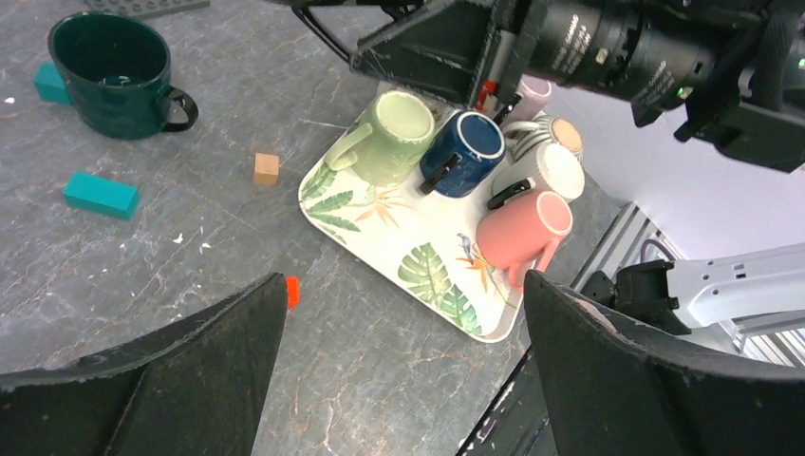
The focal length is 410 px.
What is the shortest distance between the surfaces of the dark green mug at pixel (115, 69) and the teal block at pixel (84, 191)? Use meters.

0.05

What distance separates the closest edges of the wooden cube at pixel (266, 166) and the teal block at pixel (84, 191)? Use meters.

0.11

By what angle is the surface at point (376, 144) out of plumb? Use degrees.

3

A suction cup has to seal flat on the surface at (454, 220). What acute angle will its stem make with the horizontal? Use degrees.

89

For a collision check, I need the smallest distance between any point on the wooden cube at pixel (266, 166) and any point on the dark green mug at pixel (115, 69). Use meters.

0.06

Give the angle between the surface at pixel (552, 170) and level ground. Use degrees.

4

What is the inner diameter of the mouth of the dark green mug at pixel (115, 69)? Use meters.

0.08

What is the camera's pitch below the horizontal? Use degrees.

55

